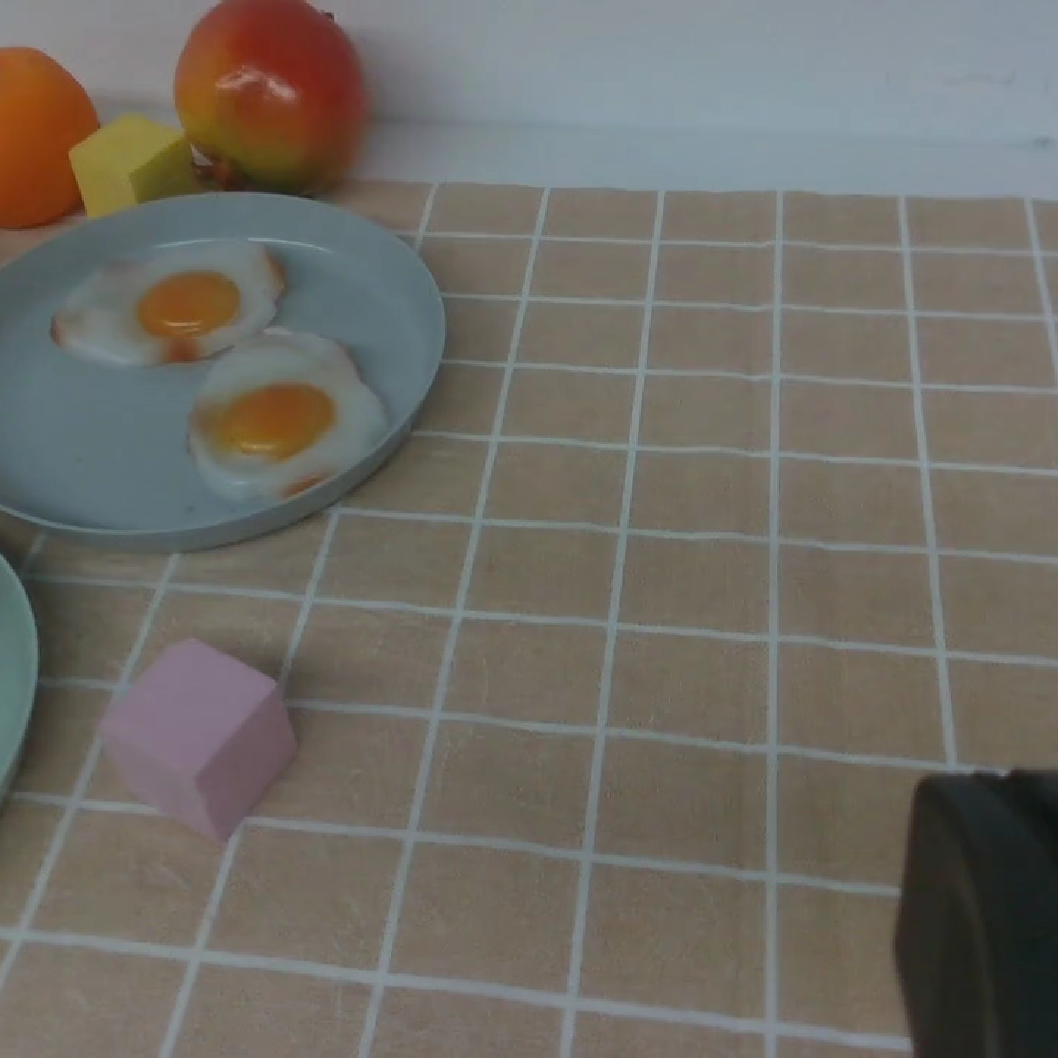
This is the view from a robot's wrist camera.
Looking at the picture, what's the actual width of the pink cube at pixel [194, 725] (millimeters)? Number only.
46
